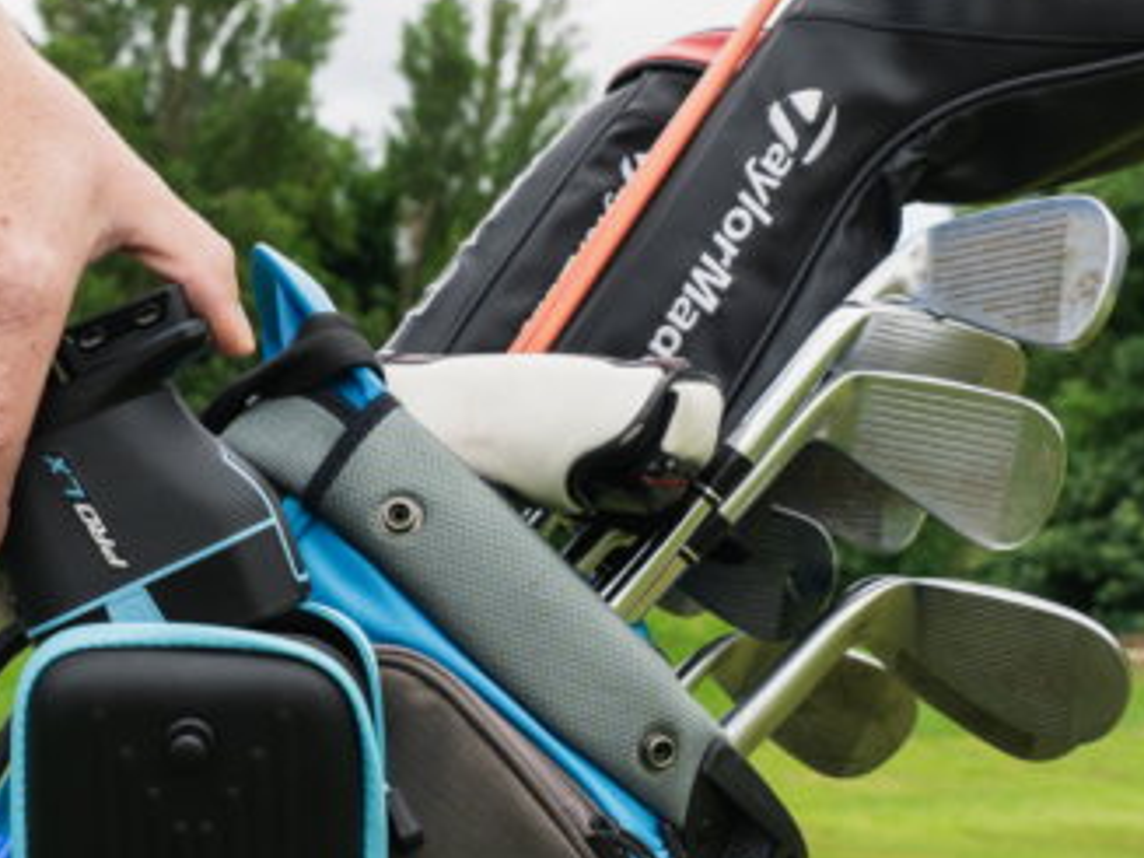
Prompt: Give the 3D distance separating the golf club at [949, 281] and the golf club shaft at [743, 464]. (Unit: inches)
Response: 4.7 inches

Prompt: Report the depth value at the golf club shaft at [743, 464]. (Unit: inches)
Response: 33.7 inches

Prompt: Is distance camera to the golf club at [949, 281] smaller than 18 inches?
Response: no

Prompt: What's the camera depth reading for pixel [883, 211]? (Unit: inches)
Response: 36.4 inches

